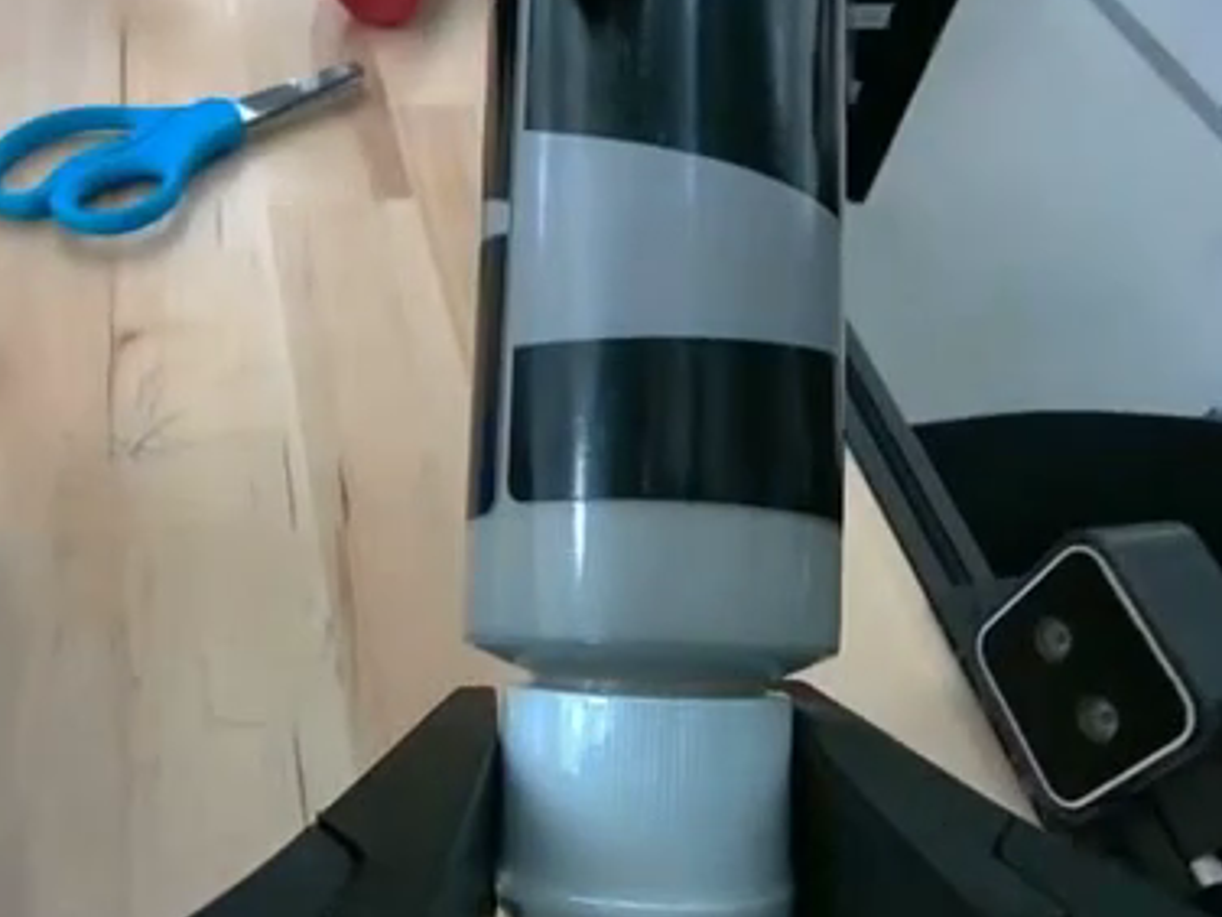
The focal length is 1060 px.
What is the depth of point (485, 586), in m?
0.088
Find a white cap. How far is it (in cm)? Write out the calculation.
Pixel: (645, 873)
Endpoints: (506, 827), (789, 832)
Size in the image = sqrt((789 - 506)^2 + (832 - 827)^2) = 283 px
Physical size: about 2.3 cm
Depth = focal length * physical size / size in the image = 1060 * 2.3 / 283 = 8.6 cm
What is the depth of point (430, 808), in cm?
7.6
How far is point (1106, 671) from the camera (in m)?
0.201
